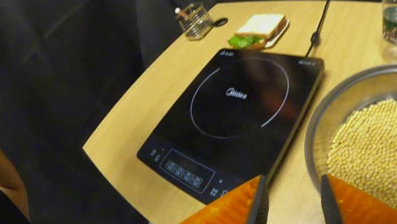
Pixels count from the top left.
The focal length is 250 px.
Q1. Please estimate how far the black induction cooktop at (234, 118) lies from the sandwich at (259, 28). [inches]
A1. About 11.5 in.

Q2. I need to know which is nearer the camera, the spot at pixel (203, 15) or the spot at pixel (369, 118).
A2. The spot at pixel (369, 118).

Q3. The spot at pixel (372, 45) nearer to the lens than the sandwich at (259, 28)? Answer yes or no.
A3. Yes.

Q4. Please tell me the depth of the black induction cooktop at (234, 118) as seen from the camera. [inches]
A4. About 15.4 in.

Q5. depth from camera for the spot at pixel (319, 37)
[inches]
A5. About 18.0 in.

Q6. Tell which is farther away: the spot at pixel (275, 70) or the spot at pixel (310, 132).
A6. The spot at pixel (275, 70).

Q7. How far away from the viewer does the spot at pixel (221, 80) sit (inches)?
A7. About 18.3 in.

